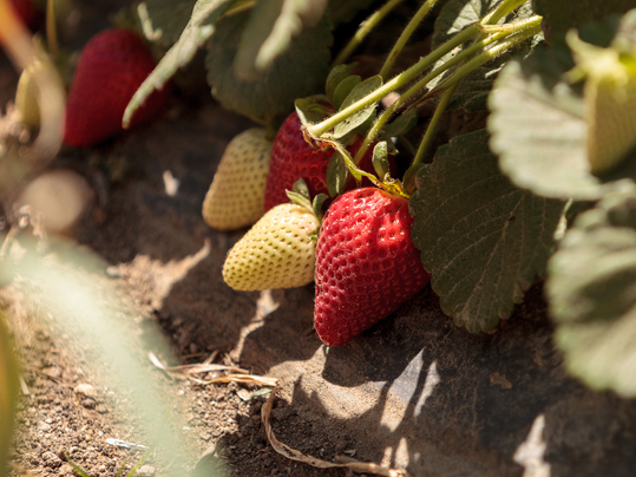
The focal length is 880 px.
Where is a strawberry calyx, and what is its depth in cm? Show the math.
Location: (307, 202)
Opposite edges: (295, 182), (320, 230)
Apparent span = sqrt((320 - 295)**2 + (230 - 182)**2) = 54 px
Actual span ~ 1.9 cm
Depth = focal length * actual span / apparent span = 880 * 1.9 / 54 = 31.0 cm
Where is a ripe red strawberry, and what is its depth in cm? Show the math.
Location: (364, 263)
Opposite edges: (340, 344), (384, 191)
Apparent span = sqrt((384 - 340)**2 + (344 - 191)**2) = 159 px
Actual span ~ 5.1 cm
Depth = focal length * actual span / apparent span = 880 * 5.1 / 159 = 28.2 cm
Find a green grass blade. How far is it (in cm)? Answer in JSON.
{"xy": [2, 399], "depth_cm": 22.5}
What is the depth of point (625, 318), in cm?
21.0
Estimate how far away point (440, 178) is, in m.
0.275
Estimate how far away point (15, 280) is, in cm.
35.1
